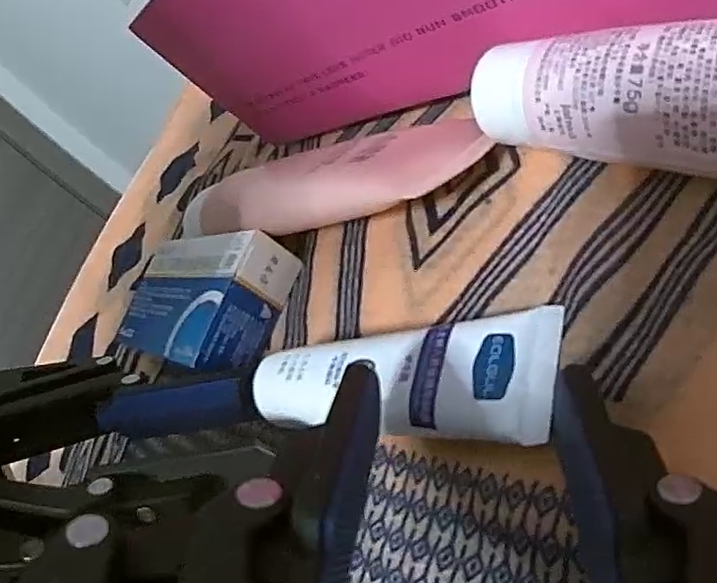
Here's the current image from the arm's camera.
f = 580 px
- Note to self: check how much farther point (89, 125) is from the camera than point (473, 123). No need to be exact.
- Approx. 109 centimetres
- Estimate how far point (479, 71) lies from point (446, 361) in the physical scene. No need to be exact.
- Approx. 9 centimetres
- How far away from the viewer does point (391, 501) sit? No need to be exact.
- Approx. 14 centimetres
